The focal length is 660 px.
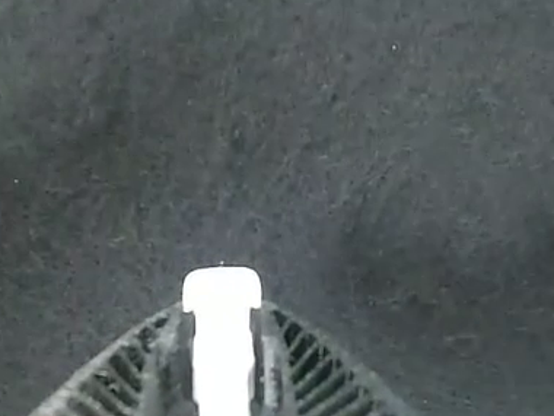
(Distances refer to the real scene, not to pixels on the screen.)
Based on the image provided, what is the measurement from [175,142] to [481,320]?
0.10 metres

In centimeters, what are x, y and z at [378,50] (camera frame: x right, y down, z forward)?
(2.6, -4.1, 17.4)

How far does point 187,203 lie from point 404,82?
0.07 metres

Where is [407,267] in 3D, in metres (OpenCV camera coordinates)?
(0.035, 0.016, 0.178)

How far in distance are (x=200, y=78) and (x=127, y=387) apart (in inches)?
3.68

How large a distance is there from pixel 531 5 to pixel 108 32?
10.8cm

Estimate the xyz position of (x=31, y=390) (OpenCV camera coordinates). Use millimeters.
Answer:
(-67, 50, 177)

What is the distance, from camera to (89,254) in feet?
0.57

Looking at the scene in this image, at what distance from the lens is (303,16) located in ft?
0.56

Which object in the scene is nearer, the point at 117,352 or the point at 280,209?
the point at 117,352

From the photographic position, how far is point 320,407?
0.323 feet

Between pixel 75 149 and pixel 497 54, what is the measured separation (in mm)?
112

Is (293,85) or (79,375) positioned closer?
(79,375)

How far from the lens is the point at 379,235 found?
0.581 feet

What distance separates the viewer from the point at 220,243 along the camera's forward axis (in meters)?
0.18

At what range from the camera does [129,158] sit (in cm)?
17.3

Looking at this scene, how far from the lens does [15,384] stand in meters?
0.18

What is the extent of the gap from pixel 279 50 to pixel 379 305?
7.3cm

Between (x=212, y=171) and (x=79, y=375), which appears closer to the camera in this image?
(x=79, y=375)

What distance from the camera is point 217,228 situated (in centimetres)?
17.6

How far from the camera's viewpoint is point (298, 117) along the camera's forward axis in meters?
0.17
